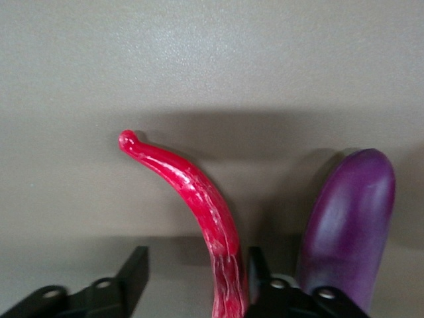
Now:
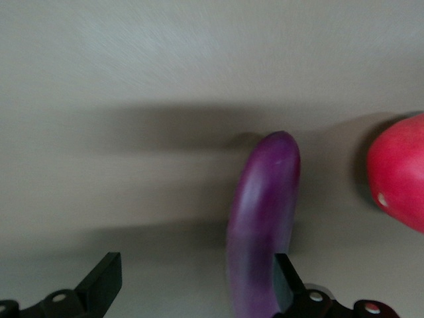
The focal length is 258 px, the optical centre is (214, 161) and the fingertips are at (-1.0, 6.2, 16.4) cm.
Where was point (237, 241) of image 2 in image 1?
[314, 273]
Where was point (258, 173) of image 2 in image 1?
[343, 197]
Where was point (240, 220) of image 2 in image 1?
[318, 249]
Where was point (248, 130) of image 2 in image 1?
[325, 146]
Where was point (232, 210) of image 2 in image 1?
[307, 236]
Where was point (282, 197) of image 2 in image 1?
[372, 226]
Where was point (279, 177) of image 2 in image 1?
[370, 203]
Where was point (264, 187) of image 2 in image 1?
[350, 213]
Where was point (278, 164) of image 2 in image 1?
[370, 188]
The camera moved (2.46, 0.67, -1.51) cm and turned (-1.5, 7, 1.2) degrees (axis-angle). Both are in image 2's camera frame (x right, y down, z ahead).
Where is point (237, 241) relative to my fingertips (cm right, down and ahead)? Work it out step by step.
Match in image 1: (314, 273)
Lens distortion: small
Corrected for the turn = (314, 273) rotated by (1.5, -7, -1.2) degrees = (280, 259)
Shift in x = 280 - 237 = 43 px
Pixels from centre = 280 - 214 = 66 px
Depth = (focal length * move right - pixels from centre * move ahead) / shift = (258 * 2.46 - 66 * (-1.51)) / 43 = (634.68 - (-99.66)) / 43 = 734.34 / 43 = 17.1 cm
Right of the camera = (x - centre x) * depth / focal length = (237 - 214) * 17.1 / 258 = 1.5 cm
Down from the camera = (y - centre y) * depth / focal length = (241 - 161) * 17.1 / 258 = 5.3 cm
From the fingertips = (right, down, depth) - fingertips = (1.5, 5.3, 17.1) - (-1.0, 6.2, 16.4) = (2.5, -0.9, 0.7) cm
Would the fingertips close on that exact spot? maybe
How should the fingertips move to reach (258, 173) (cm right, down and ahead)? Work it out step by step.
Match in image 1: (343, 197)
Lens distortion: small
Corrected for the turn = (343, 197) rotated by (1.5, -7, -1.2) degrees = (306, 186)
Shift in x = 306 - 258 = 48 px
Pixels from centre = 306 - 214 = 92 px
Depth = (focal length * move right - pixels from centre * move ahead) / shift = (258 * 2.46 - 92 * (-1.51)) / 48 = (634.68 - (-138.92)) / 48 = 773.6 / 48 = 16.1 cm
Right of the camera = (x - centre x) * depth / focal length = (258 - 214) * 16.1 / 258 = 2.7 cm
Down from the camera = (y - centre y) * depth / focal length = (173 - 161) * 16.1 / 258 = 0.7 cm
From the fingertips = (right, down, depth) - fingertips = (2.7, 0.7, 16.1) - (-1.0, 6.2, 16.4) = (3.7, -5.5, -0.3) cm
Would the fingertips close on that exact spot? no
